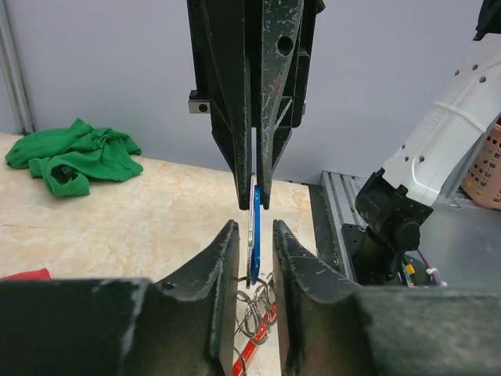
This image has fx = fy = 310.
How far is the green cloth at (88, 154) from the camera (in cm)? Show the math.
Actual span ~ 20.6 cm
Edge pixels: (31, 173), (133, 141)
Apparent span = sqrt((133 - 31)**2 + (173 - 141)**2) = 107 px
Depth = focal length * actual span / apparent span = 310 * 20.6 / 107 = 59.7 cm
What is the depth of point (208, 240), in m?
0.48
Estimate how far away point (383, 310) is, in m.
0.03
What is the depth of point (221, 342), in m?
0.09
